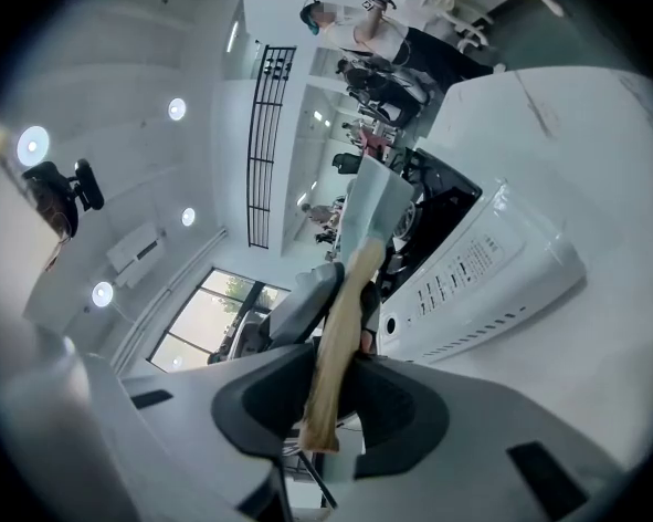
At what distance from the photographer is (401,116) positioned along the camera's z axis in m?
2.313

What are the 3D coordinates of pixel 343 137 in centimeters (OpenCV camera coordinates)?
(51.9, -404.6, 476.7)

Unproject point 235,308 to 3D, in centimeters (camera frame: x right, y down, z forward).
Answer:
(-270.6, 138.5, 453.3)

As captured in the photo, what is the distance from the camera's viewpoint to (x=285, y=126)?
3520 millimetres

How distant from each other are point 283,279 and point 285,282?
0.469ft

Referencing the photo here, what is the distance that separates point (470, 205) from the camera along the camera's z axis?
0.133m

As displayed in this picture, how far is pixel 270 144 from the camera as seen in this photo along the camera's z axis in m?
3.844

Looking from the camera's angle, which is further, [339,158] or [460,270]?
[339,158]

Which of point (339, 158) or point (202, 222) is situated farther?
point (202, 222)

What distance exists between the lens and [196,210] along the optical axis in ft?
14.347

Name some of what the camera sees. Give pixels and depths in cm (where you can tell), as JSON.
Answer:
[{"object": "handle", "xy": [336, 340], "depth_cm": 9.1}, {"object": "pan", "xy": [377, 207]}]

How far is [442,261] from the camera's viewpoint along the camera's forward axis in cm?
15.8

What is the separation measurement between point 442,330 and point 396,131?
4330 millimetres

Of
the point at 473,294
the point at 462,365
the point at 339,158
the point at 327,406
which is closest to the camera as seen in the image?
the point at 327,406

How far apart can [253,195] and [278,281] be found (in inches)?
113.81

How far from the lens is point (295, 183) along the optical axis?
4.832 meters

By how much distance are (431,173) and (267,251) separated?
6368mm

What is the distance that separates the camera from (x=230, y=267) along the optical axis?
5334 mm
